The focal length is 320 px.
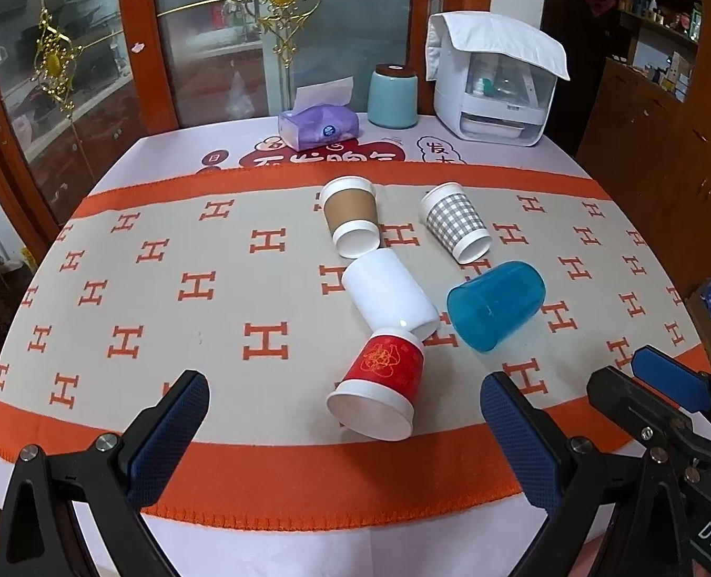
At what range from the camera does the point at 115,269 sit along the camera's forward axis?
366 millimetres

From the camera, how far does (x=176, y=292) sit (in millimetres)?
348

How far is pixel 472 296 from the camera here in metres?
0.293

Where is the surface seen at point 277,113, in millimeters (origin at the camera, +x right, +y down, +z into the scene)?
(-197, -449, 729)

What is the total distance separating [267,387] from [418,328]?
14.9cm

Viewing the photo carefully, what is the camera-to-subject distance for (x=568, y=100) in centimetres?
150.4

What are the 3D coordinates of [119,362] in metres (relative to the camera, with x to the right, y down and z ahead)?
(-0.260, 0.084, 0.282)

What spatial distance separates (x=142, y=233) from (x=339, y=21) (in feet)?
2.057

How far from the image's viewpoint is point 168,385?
0.274 m

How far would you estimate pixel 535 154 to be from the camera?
2.076ft

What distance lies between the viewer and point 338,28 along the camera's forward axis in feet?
1.881

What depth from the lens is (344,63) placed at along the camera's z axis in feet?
2.139

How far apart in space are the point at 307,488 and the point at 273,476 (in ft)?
0.100

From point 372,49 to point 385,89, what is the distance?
0.565 ft

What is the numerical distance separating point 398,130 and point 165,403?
2.290 ft

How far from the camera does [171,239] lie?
40.4cm

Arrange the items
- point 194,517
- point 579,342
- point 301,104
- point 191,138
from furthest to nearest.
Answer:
point 191,138 → point 301,104 → point 579,342 → point 194,517

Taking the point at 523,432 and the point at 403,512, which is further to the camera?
the point at 403,512

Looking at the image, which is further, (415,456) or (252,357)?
(252,357)

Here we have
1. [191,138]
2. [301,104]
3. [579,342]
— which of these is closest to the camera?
[579,342]

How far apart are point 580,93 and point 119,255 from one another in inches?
96.27

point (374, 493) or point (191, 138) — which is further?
point (191, 138)

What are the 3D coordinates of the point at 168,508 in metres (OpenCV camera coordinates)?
(-0.161, 0.194, 0.198)
